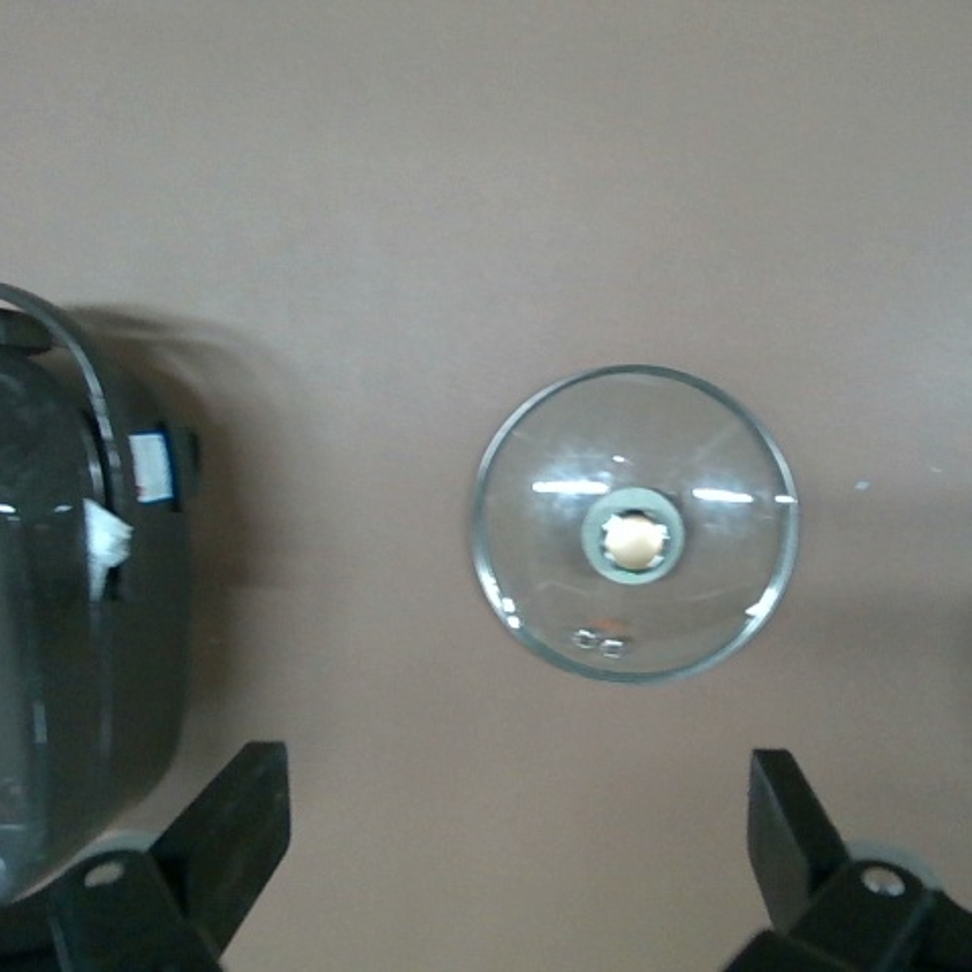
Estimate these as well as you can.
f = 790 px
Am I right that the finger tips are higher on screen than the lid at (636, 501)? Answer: no
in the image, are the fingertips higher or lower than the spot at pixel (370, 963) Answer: higher
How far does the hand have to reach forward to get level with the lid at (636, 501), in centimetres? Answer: 38.9
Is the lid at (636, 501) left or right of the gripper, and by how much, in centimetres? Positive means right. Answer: +5.7
